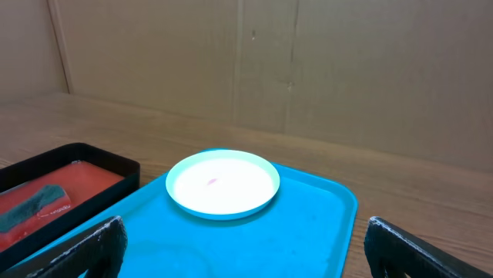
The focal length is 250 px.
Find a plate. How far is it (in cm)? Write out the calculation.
Location: (223, 184)
Edges: (166, 184), (280, 184)
Apparent span = 280 - 166 = 114 px
True span ≈ 18.1 cm
Depth = focal length · true span / apparent span = 250 · 18.1 / 114 = 39.7 cm
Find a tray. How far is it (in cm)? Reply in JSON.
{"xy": [309, 224], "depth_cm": 34.9}
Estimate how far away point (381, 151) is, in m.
0.563
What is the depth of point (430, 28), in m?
0.454
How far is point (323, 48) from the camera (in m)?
0.537
